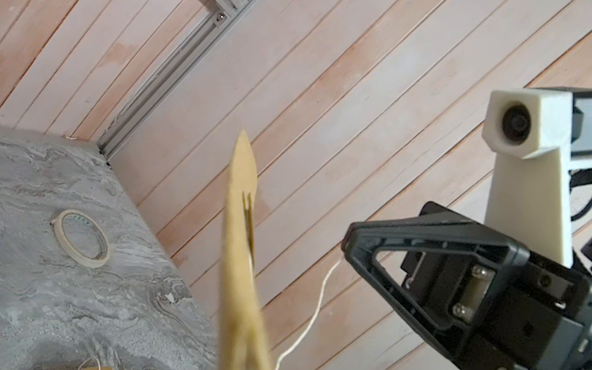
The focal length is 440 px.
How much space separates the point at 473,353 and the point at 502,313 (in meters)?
0.024

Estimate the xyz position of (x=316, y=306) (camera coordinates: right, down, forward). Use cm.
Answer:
(2.9, 20.6, 82.1)

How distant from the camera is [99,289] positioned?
564 mm

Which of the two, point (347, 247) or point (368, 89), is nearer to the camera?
point (347, 247)

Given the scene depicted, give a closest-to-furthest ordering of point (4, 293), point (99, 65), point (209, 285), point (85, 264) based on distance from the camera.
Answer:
1. point (4, 293)
2. point (85, 264)
3. point (99, 65)
4. point (209, 285)

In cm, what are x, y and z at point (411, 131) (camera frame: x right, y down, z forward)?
(18.9, -8.6, 79.1)

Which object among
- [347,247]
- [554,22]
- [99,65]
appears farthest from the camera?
[554,22]

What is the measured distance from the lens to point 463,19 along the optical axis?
0.771 metres

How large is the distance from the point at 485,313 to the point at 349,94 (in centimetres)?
59.6

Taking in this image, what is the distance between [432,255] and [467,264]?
0.019 m

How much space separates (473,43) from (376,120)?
188mm

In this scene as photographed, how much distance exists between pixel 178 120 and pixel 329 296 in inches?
16.72

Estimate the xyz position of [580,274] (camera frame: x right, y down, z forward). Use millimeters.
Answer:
(135, 40, 240)

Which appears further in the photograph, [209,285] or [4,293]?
[209,285]

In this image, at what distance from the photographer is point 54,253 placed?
0.532m

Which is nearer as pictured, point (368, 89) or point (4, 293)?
point (4, 293)

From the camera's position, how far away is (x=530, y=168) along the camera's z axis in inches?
10.24

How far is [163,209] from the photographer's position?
0.860 metres

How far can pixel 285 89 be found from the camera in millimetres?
822

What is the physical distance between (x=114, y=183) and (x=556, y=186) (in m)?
0.701

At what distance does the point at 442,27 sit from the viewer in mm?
777

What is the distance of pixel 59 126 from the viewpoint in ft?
2.401

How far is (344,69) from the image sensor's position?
0.805m
